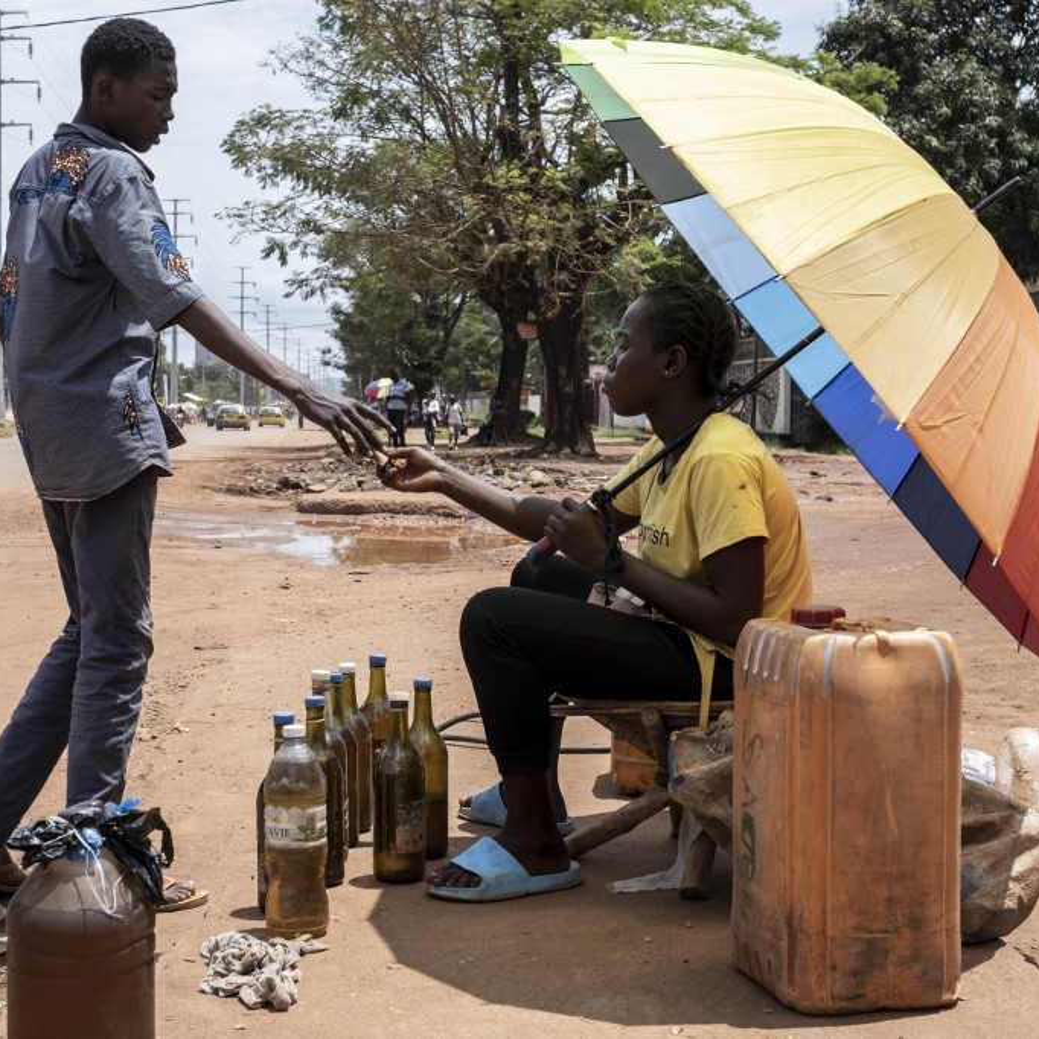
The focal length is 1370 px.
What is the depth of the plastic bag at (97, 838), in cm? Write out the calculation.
Endpoints: (7, 842), (164, 890)
Physical size ≈ 31.8 cm
Size in pixels = √((164 − 7)² + (890 − 842)²) = 164 px
Depth = focal length × physical size / size in pixels = 1370 × 31.8 / 164 = 265.6 cm
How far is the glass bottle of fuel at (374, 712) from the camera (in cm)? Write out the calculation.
Endpoints: (376, 654), (376, 758)
Physical size ≈ 29.3 cm
Size in pixels = 758 − 654 = 104 px
Depth = focal length × physical size / size in pixels = 1370 × 29.3 / 104 = 386.0 cm
